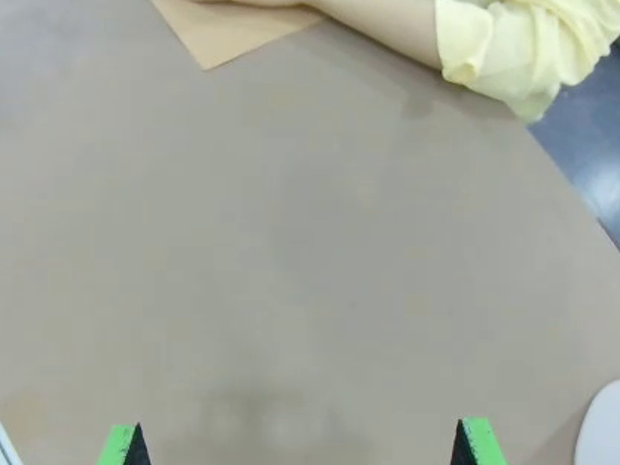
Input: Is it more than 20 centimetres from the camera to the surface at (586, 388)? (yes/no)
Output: yes
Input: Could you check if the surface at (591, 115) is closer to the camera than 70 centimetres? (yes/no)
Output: no
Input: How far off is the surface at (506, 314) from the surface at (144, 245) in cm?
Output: approximately 33.4 centimetres
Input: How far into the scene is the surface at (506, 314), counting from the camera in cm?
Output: approximately 47.5 centimetres
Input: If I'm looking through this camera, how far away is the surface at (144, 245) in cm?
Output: approximately 46.1 centimetres
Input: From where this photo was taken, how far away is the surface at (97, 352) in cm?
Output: approximately 42.3 centimetres
